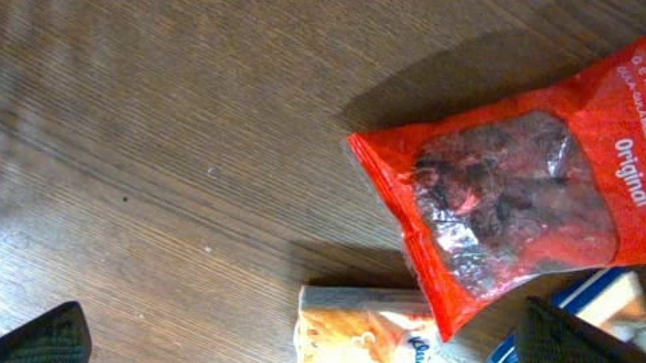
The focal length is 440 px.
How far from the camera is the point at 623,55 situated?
0.590ft

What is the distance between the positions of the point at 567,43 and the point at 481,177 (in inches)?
3.08

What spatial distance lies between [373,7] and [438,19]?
3.1 cm

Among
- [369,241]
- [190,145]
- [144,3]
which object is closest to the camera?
[144,3]

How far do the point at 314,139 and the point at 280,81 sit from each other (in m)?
0.034

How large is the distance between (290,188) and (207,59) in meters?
0.077

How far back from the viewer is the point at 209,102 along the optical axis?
0.693 ft

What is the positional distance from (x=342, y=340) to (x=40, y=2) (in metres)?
0.219

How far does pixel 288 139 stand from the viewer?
0.219 metres

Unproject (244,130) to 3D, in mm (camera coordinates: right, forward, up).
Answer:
(-40, 217, 26)

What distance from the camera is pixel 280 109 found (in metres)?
0.213

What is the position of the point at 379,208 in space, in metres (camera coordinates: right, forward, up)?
(0.030, 0.234, -0.014)

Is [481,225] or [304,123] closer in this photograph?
[481,225]

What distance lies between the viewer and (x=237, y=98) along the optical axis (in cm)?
21.1

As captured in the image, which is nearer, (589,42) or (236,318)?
(589,42)

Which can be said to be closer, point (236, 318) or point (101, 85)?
point (101, 85)

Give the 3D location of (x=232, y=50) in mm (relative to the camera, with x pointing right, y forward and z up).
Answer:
(-43, 202, 62)

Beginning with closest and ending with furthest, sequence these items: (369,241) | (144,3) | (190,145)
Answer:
1. (144,3)
2. (190,145)
3. (369,241)

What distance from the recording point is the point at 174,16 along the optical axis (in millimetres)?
196

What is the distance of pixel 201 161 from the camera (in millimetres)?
222

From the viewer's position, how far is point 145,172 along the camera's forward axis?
22.4 cm

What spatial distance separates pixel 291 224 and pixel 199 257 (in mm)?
57

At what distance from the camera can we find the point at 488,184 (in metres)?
0.191
